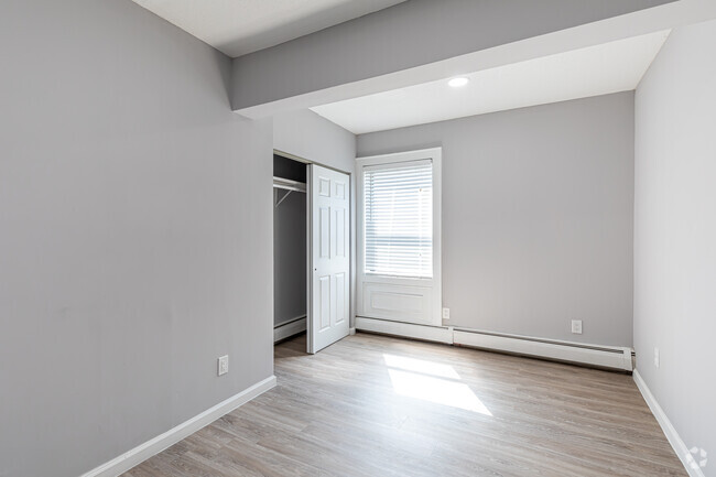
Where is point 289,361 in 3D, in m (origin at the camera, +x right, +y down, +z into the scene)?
(-0.68, 1.23, 3.50)

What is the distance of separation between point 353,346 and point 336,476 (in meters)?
2.12

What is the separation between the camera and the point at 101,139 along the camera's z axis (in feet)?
5.93

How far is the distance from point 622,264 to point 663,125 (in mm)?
1376

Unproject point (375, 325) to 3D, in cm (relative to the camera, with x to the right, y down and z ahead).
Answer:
(21, 109, 440)

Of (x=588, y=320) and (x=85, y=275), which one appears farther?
(x=588, y=320)

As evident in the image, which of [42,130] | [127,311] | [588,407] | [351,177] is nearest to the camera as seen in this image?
[42,130]

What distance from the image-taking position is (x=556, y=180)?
3.47 meters

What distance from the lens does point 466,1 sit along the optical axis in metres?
1.72

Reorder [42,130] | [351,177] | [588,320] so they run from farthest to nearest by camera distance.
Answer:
[351,177] → [588,320] → [42,130]

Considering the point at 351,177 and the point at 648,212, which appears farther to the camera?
the point at 351,177

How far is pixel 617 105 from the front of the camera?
127 inches

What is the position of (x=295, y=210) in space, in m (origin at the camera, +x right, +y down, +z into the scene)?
(-0.83, -0.37, 4.69)

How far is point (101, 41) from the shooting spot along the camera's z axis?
181cm

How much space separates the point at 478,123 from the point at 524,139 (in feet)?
1.67

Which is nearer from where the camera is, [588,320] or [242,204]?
[242,204]

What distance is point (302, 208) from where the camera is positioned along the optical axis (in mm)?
4820

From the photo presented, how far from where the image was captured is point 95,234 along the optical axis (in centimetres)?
178

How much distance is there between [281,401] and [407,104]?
2.91 meters

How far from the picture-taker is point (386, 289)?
4348 millimetres

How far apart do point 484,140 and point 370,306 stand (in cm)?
235

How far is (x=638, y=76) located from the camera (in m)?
2.90

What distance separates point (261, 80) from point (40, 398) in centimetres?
212
